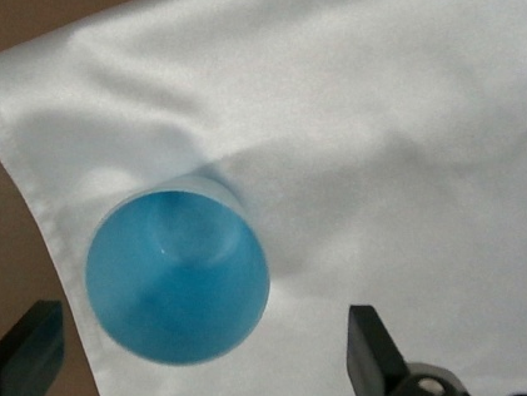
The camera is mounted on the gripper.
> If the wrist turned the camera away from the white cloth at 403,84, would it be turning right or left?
left
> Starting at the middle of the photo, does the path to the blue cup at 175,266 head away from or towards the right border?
away from
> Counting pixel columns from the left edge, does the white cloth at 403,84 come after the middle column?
yes
